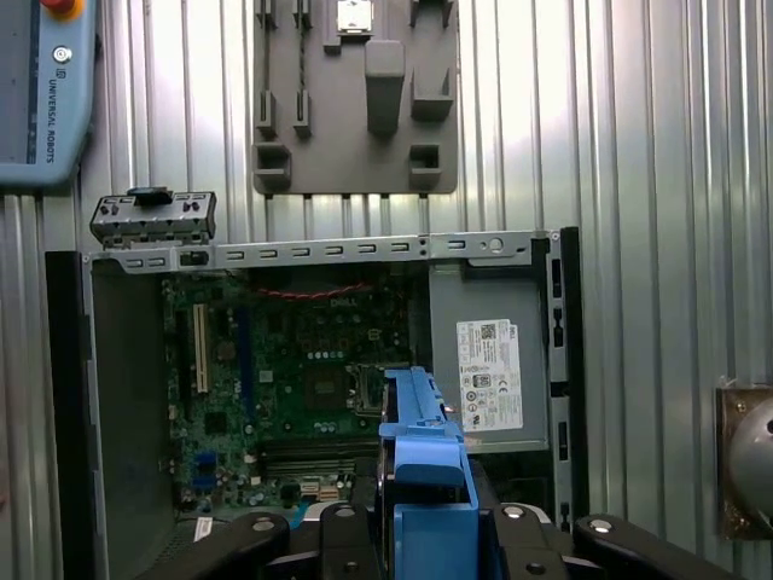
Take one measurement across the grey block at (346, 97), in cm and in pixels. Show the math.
Actual span ≈ 19.9 cm
Edge pixels: (254, 97), (457, 97)
Span in the image = 457 − 254 = 203 px
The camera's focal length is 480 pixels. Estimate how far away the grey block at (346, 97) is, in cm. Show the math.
Depth = focal length × actual span ÷ span in the image = 480 × 19.9 ÷ 203 = 47.1 cm
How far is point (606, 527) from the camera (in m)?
0.103
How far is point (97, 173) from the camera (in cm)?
48.8
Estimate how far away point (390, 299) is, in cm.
47.0
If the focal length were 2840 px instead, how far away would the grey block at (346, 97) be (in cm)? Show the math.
Depth = focal length × actual span ÷ span in the image = 2840 × 19.9 ÷ 203 = 278.4 cm
